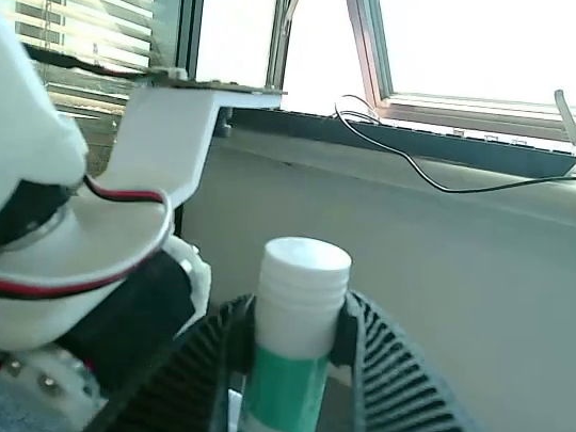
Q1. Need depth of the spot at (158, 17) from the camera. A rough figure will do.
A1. Approximately 0.71 metres.

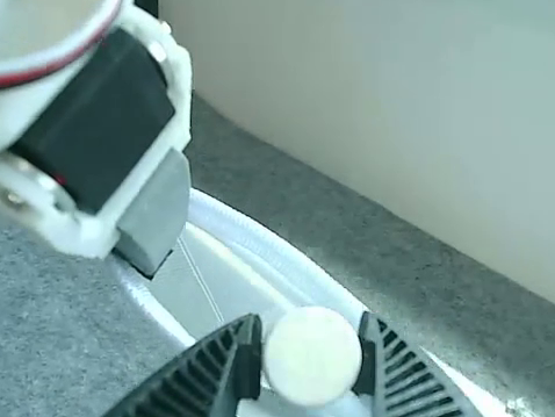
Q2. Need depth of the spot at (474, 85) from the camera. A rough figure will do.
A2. Approximately 0.43 metres.

